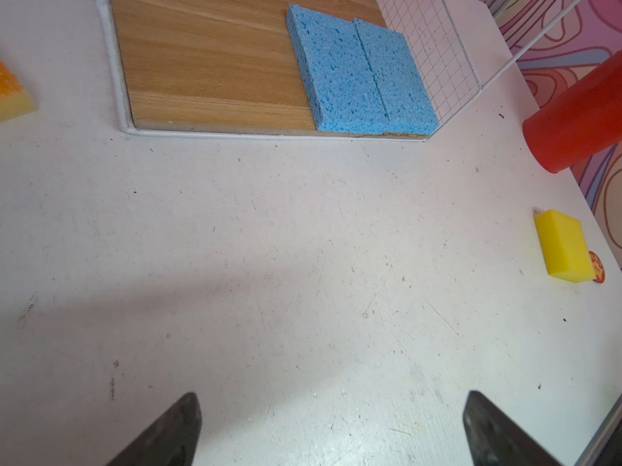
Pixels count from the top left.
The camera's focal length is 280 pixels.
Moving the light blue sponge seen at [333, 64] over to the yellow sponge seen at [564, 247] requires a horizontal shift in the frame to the right.
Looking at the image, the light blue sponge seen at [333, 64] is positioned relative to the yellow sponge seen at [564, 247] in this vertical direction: up.
